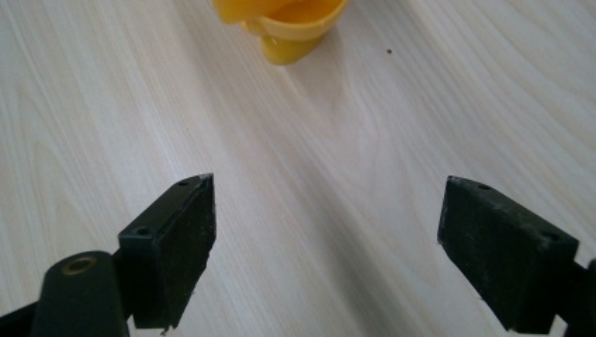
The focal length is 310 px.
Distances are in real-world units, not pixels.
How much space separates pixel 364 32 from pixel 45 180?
0.717 feet

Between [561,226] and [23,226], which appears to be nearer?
[561,226]

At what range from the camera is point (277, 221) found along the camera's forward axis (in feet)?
0.56

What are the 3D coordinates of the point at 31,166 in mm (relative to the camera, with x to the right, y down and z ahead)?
(-168, -1, 191)

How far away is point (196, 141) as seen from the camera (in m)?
0.18

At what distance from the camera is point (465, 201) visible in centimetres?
8.4

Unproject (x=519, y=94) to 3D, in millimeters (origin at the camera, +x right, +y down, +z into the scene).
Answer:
(126, -42, 172)

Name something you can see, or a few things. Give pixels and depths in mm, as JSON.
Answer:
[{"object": "toy", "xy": [288, 24], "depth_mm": 133}]

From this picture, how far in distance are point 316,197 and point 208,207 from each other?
90mm

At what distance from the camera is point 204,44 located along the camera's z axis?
197 millimetres

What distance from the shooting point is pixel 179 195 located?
3.17 inches

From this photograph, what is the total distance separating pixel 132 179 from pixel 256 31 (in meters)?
0.11

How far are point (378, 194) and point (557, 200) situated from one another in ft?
0.30

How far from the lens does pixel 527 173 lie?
164 mm

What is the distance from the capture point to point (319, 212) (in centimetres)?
17.0

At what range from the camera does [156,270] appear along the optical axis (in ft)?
0.21

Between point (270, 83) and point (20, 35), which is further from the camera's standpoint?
point (20, 35)
